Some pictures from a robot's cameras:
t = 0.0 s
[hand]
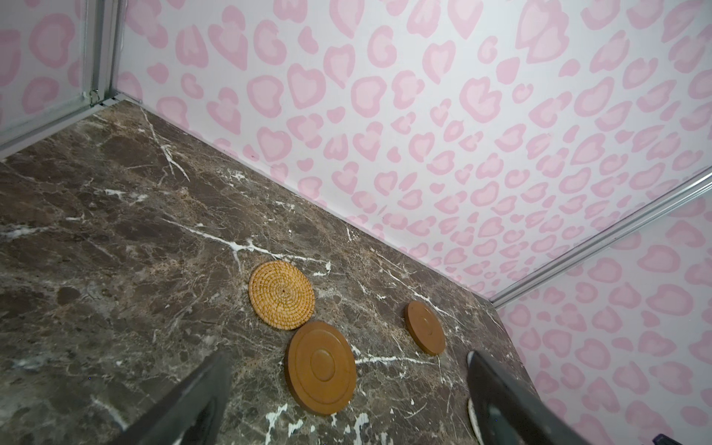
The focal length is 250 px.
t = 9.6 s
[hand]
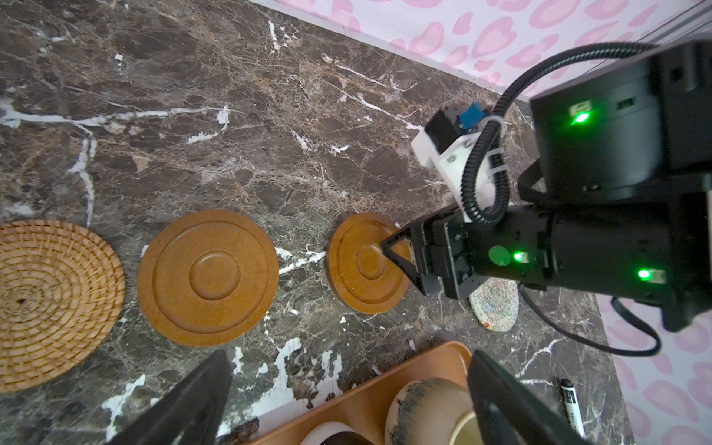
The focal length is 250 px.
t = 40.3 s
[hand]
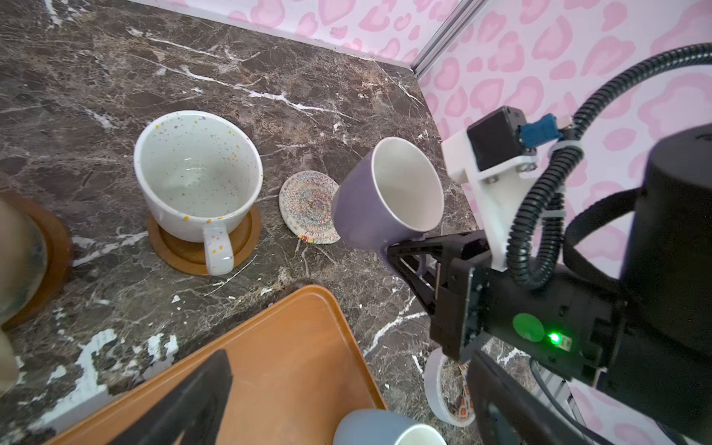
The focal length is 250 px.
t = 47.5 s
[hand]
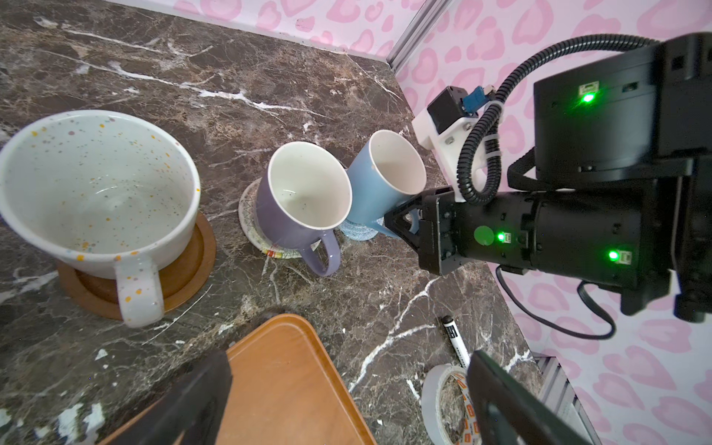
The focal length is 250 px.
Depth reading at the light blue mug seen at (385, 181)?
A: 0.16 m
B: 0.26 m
B: 0.26 m

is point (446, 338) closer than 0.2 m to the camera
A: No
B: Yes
A: No

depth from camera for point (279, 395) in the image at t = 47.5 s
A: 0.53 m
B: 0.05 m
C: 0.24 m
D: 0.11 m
C: 0.24 m

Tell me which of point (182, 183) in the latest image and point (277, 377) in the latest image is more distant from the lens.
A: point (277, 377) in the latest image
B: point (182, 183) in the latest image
A: point (277, 377) in the latest image

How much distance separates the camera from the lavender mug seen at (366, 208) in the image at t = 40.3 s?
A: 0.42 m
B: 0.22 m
B: 0.22 m

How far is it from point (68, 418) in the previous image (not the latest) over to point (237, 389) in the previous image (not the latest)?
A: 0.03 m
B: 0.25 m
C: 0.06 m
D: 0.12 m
D: 0.12 m

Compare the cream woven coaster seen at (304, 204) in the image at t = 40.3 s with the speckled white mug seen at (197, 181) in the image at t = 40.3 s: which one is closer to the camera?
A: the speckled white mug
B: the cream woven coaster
A: the speckled white mug

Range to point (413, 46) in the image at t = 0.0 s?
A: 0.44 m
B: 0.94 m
A: 0.44 m

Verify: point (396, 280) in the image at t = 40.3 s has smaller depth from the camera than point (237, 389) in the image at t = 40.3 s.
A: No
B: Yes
A: No

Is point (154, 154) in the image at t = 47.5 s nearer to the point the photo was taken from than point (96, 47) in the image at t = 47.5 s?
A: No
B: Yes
B: Yes

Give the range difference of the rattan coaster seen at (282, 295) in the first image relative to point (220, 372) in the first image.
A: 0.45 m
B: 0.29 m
B: 0.29 m

